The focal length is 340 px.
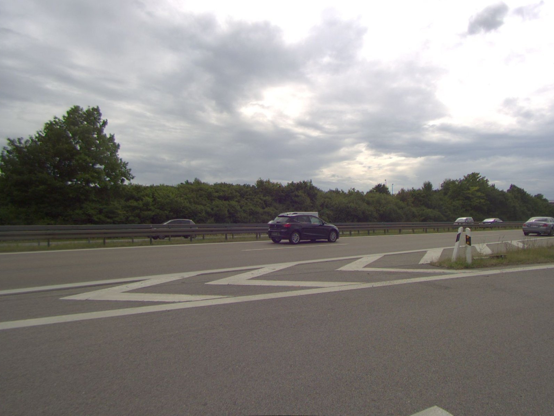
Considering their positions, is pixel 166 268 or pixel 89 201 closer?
pixel 166 268

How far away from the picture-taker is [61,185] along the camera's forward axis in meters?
31.1

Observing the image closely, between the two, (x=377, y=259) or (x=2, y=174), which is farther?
(x=2, y=174)

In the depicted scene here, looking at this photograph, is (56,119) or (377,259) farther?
(56,119)

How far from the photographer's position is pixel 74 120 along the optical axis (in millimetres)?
33329

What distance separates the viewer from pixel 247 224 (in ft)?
49.6

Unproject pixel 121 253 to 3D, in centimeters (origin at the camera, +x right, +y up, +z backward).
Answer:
(-516, -144, -1142)

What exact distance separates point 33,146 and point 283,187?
30.0 meters

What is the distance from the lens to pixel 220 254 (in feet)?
36.6

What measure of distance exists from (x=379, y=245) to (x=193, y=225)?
442 inches

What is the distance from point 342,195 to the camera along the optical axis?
65007mm

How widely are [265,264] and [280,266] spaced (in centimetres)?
46

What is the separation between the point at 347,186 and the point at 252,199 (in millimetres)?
29559

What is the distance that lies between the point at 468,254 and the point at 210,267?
7631mm

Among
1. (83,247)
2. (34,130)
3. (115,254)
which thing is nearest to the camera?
(115,254)

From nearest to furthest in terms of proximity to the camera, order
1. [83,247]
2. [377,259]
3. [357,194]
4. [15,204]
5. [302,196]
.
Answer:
[377,259], [83,247], [15,204], [302,196], [357,194]

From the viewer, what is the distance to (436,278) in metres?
7.60

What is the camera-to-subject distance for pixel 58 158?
31.8 meters

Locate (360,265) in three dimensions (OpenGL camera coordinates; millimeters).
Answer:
(2244, -1475, -9060)

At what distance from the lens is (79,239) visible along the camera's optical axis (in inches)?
673

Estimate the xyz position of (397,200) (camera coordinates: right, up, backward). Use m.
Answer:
(22.79, 1.27, -63.61)

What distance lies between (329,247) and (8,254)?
11042mm

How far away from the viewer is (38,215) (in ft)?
99.3
